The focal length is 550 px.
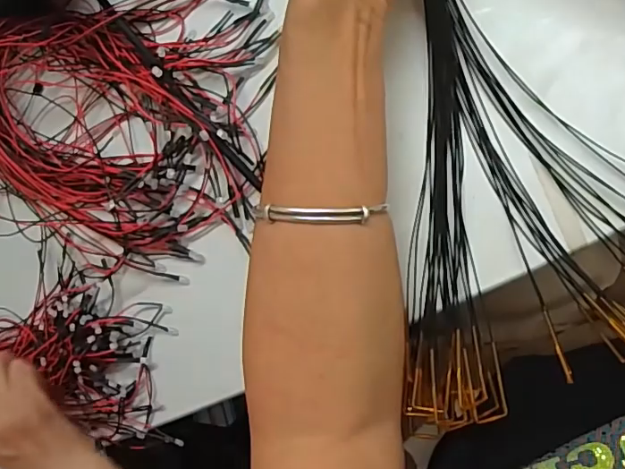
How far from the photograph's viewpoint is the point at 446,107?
0.269 meters

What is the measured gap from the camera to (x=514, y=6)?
255 millimetres

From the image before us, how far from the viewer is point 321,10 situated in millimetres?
225

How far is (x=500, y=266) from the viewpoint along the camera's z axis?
0.270m

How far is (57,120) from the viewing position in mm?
398

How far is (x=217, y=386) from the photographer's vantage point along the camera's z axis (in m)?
0.357

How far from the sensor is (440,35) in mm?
265

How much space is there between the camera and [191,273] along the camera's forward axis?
0.351 meters
